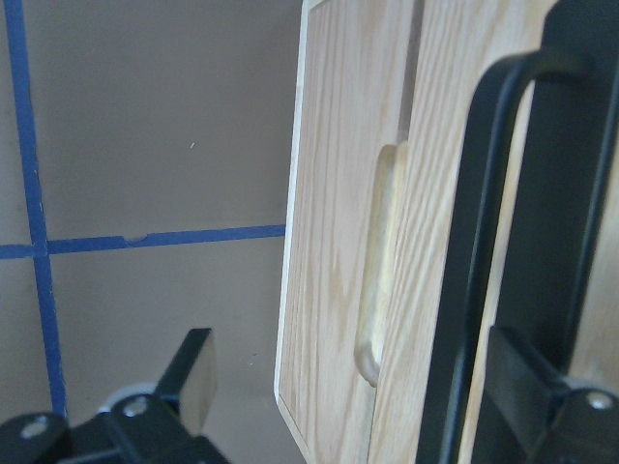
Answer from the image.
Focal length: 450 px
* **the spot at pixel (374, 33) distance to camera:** 23.8 cm
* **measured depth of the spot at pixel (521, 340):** 13.1 cm
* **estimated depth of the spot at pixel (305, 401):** 32.7 cm
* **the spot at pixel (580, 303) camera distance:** 12.3 cm
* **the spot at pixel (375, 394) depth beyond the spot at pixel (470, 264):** 11.1 cm
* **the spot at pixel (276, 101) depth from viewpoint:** 35.1 cm
